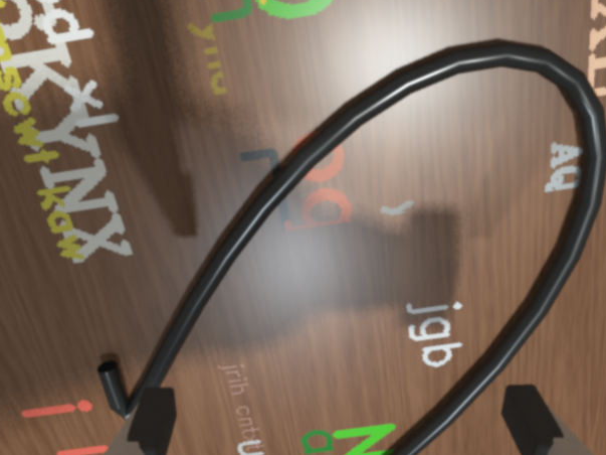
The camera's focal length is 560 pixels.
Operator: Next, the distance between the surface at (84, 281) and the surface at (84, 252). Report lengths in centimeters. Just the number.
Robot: 1.0
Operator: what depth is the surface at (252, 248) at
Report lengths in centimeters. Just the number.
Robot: 16.0
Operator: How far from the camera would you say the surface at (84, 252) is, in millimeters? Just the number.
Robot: 160
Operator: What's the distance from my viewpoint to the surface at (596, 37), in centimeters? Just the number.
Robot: 13.7
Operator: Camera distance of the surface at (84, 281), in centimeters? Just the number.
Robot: 16.4
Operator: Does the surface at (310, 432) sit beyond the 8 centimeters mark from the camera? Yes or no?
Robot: yes
